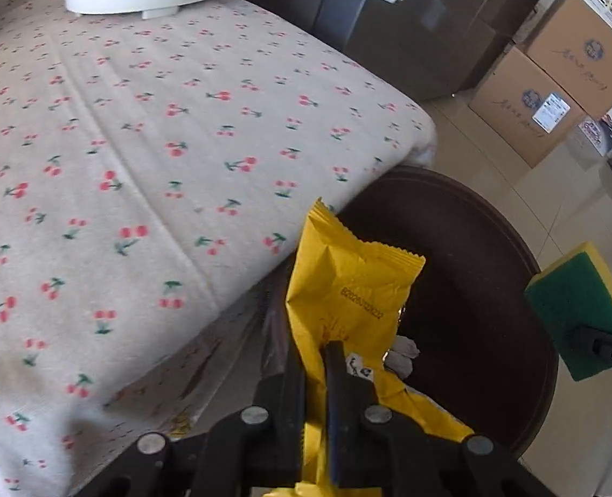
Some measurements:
* **d(the spot at (495, 407), the spot at (226, 453)) (m):** 0.298
* **range to the spot at (94, 31) (m):** 0.243
* **the spot at (226, 453) distance from viewpoint (m):** 0.060
* **the spot at (495, 407) camera distance (m):** 0.253
* **the spot at (506, 85) z distance from camera (m):** 0.842
* **estimated depth of the spot at (180, 363) (m):** 0.210
